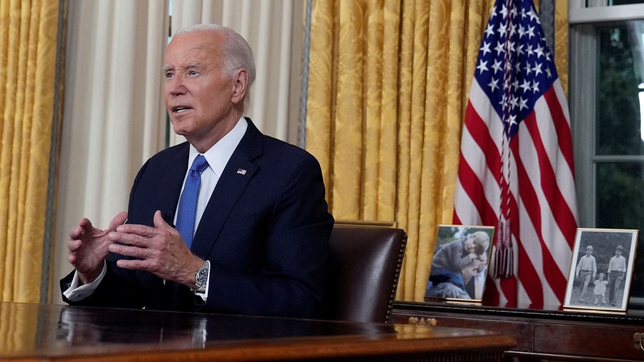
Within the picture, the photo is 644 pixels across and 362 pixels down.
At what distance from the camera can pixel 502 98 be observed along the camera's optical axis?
382cm

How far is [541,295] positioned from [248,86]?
195 cm

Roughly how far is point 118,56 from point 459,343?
10.0ft

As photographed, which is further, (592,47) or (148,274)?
(592,47)

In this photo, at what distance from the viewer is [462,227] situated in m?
3.63

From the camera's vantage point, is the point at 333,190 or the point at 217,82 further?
the point at 333,190

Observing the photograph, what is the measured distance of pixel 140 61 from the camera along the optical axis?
3.88 meters

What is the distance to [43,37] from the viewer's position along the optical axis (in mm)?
3570

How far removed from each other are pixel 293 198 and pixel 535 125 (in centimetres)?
201

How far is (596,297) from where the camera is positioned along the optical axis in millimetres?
3215

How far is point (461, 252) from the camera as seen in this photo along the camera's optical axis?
11.7ft

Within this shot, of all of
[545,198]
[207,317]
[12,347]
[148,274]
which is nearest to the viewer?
[12,347]

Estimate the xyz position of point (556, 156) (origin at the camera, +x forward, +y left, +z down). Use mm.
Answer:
(3818, -1144, -122)

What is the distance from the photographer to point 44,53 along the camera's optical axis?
11.7ft

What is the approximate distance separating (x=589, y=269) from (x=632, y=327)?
424 millimetres

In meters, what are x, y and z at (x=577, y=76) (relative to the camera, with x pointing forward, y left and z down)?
(4.15, -1.36, -0.56)

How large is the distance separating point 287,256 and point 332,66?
228 cm

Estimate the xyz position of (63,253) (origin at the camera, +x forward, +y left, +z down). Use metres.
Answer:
(3.71, 1.23, 0.35)

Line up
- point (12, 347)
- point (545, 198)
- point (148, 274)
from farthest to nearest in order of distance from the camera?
point (545, 198), point (148, 274), point (12, 347)

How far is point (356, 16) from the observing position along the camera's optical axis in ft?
13.7

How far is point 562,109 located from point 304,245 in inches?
86.4

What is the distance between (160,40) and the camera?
3.92 m

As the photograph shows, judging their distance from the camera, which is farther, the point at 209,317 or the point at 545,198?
the point at 545,198
